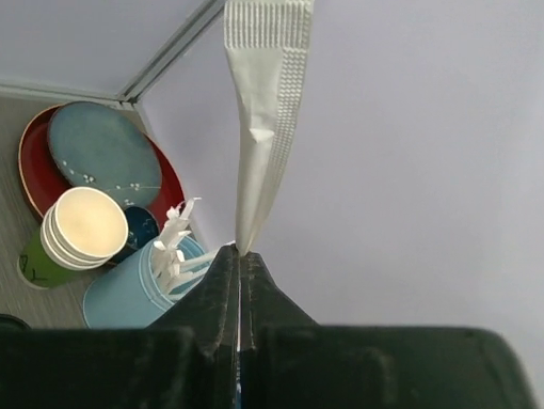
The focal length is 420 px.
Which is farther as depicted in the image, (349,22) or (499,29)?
(349,22)

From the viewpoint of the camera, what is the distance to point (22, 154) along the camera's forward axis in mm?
582

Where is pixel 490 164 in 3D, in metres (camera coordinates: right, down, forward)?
(0.295, -0.053, 0.582)

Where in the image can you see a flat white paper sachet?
(267, 94)

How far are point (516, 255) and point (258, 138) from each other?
580 millimetres

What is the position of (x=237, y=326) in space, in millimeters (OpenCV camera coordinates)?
(-7, 23, 80)

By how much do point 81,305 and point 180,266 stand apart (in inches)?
8.01

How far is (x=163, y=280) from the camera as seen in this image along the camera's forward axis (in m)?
0.465

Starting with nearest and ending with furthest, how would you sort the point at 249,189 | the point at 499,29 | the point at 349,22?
1. the point at 249,189
2. the point at 499,29
3. the point at 349,22

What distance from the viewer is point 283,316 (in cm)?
8.5

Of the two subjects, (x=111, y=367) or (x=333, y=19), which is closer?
(x=111, y=367)

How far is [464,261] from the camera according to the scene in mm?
608

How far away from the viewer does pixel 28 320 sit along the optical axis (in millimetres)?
489

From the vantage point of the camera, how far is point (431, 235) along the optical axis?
627 millimetres

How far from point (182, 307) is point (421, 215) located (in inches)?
23.34

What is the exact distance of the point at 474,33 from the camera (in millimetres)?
577

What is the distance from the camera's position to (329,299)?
28.19 inches

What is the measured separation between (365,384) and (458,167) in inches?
24.70
